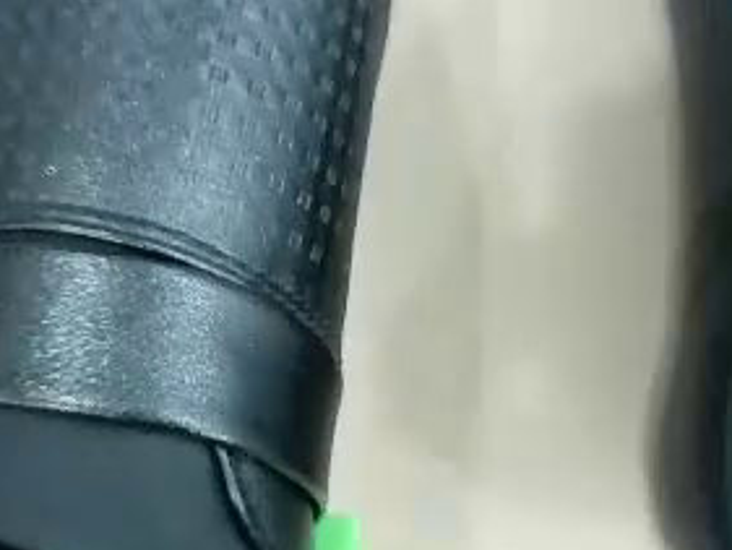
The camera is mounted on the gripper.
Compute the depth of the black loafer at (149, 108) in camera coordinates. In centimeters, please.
11.5 centimeters

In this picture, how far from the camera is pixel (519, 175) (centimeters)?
26.3 centimeters

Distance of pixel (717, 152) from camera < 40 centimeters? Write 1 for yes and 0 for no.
1

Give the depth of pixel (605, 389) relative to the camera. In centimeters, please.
27.8 centimeters

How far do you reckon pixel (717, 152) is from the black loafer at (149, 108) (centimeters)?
13.7 centimeters

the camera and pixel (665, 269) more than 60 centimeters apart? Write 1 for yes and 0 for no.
0

